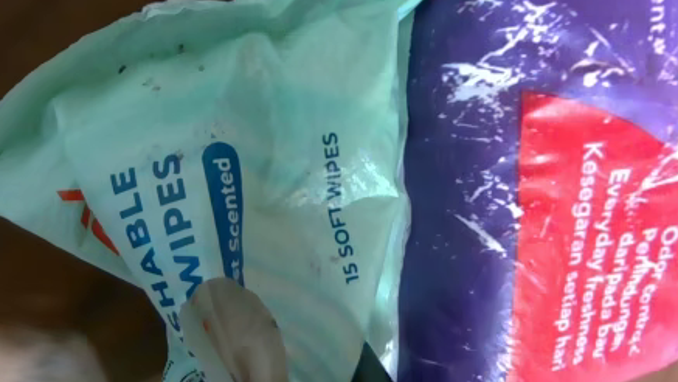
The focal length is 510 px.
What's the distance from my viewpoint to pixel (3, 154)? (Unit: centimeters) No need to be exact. Roughly 8 centimeters.
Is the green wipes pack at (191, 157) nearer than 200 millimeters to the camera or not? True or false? True.
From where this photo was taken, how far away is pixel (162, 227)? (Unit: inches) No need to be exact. Roughly 3 inches.
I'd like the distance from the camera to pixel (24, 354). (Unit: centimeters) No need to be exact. Roughly 10 centimeters.
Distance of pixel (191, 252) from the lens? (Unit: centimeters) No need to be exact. Roughly 7 centimeters.
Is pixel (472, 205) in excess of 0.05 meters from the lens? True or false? True.
